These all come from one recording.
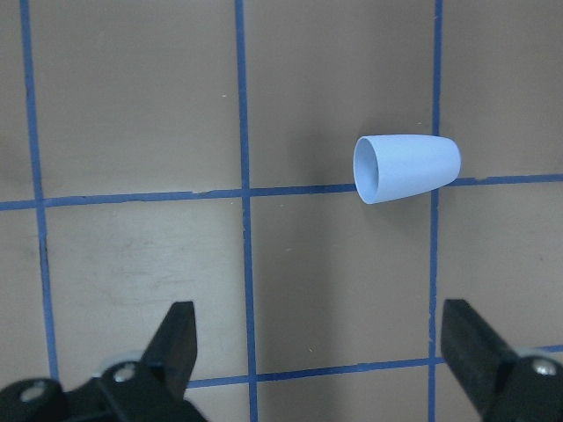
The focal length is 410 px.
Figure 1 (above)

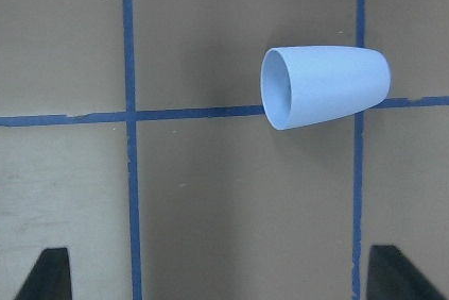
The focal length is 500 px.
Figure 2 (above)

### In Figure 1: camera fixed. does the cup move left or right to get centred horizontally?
left

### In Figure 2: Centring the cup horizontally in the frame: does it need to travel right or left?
left

